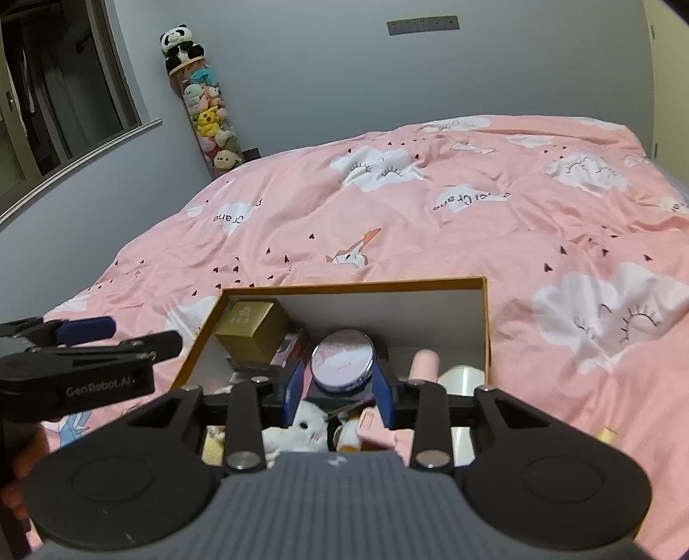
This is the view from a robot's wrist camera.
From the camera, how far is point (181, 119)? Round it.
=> 179 cm.
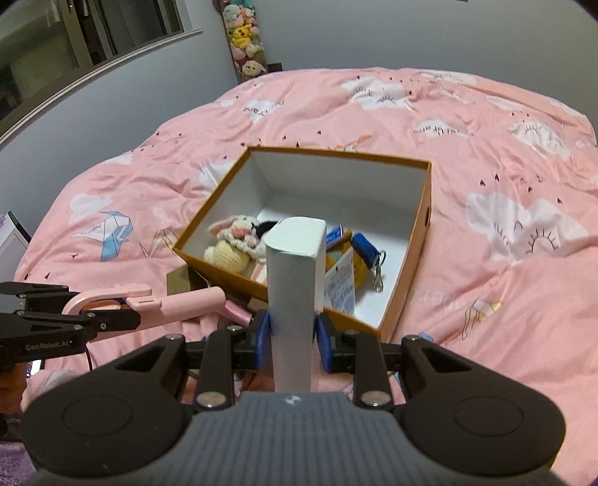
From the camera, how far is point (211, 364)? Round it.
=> 7 cm.
